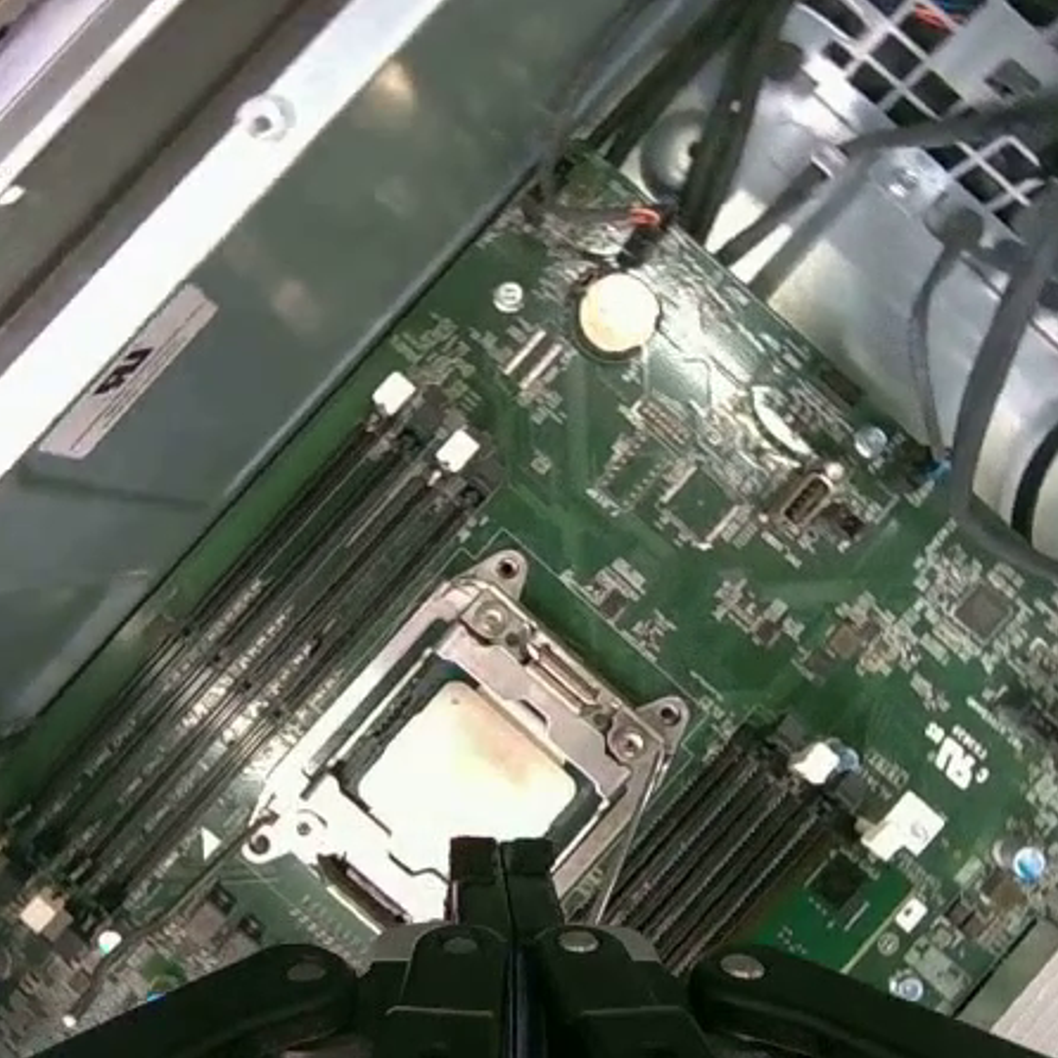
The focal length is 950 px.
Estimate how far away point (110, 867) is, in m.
0.23
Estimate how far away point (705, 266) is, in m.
0.24
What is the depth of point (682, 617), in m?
0.24
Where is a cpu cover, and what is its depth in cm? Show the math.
Position in the image: (558, 682)
Opposite edges: (355, 679), (581, 878)
Size in the image = sqrt((581 - 355)^2 + (878 - 679)^2) = 301 px
Actual size: about 7.6 cm
Depth = focal length * actual size / size in the image = 950 * 7.6 / 301 = 24.0 cm
